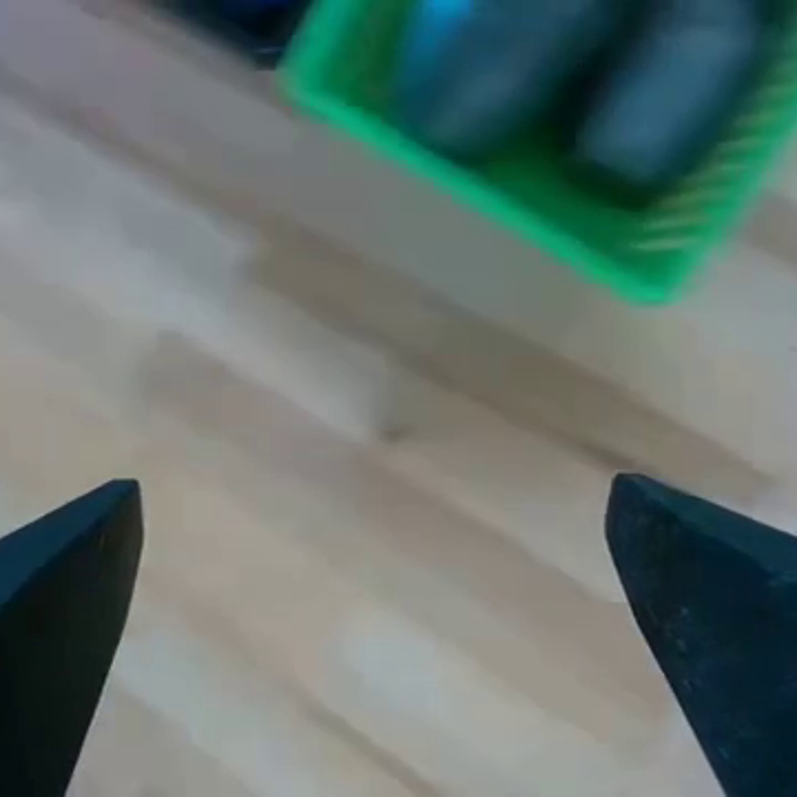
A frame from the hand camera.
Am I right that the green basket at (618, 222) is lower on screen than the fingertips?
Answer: no
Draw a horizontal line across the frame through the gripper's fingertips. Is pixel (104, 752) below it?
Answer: yes
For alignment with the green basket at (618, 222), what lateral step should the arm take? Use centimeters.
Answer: right: 7.5 cm
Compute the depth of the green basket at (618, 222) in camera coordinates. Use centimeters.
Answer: approximately 21.0 cm
